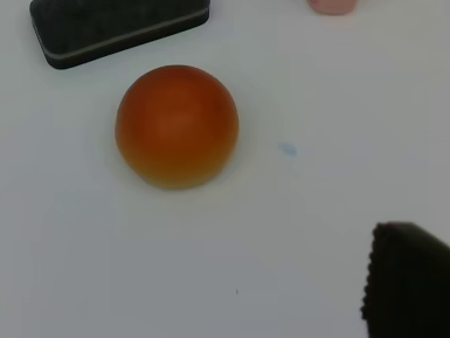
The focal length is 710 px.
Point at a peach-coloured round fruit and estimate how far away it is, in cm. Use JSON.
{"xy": [177, 122], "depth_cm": 37.1}
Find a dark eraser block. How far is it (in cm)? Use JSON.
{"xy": [94, 19], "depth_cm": 44.5}
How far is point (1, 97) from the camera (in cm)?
43.1
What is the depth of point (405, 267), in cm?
10.7
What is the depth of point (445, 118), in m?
0.43
